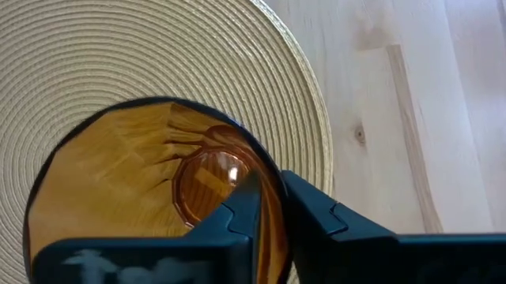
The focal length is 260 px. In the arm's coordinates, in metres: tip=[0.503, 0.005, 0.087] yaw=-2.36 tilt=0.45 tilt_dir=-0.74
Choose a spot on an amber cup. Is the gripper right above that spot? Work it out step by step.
Amber cup: at (146, 166)
Going straight down, the gripper lands at: (268, 175)
Gap right in the image ≈ -0.066 m
Gap up in the image ≈ 0.007 m
Image right, in the arm's axes = (cos(yaw), sin(yaw)) = (cos(-2.36), sin(-2.36)) = (-0.710, -0.704)
Image up, in the arm's axes = (-sin(yaw), cos(yaw)) = (0.704, -0.710)
Move = gap right * image right + gap up * image up = -0.066 * (-0.710, -0.704) + 0.007 * (0.704, -0.710) = (0.052, 0.041) m
New position = tip + move = (0.503, 0.005) + (0.052, 0.041) = (0.555, 0.046) m
Distance to move = sqrt(0.052^2 + 0.041^2) = 0.066 m
Lined up (within 0.02 m)? 0.066 >= 0.02, so no
